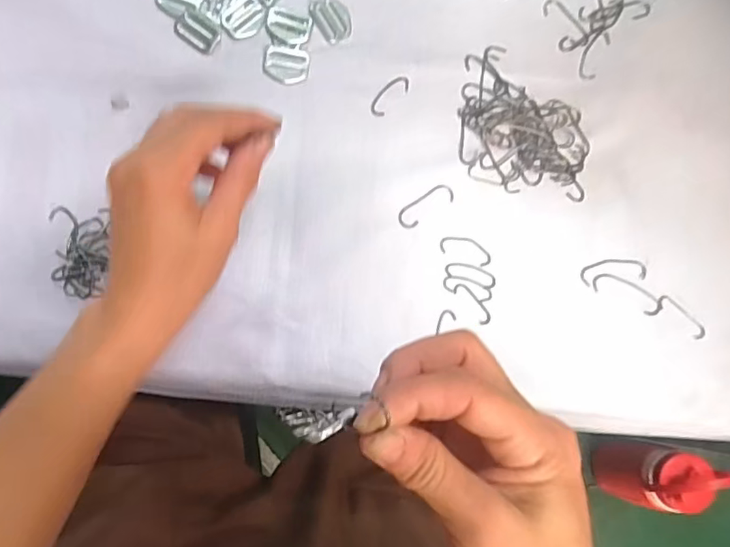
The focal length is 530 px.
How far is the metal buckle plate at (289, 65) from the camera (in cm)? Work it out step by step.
Endpoints: (262, 65), (309, 65)
Real size ≈ 3.4 cm
Size in the image = 309 - 262 = 47 px
Depth = focal length * real size / size in the image = 530 * 3.4 / 47 = 38.3 cm
